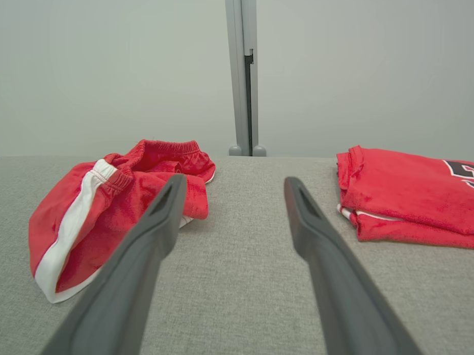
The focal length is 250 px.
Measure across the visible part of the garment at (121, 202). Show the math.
Real span ≈ 21.9 cm
Opposite edges: (30, 256), (206, 153)
Apparent span = √((206 − 30)² + (256 − 153)²) = 204 px
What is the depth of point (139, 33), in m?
0.604
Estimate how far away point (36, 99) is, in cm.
76.5
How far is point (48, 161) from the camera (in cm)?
47.8
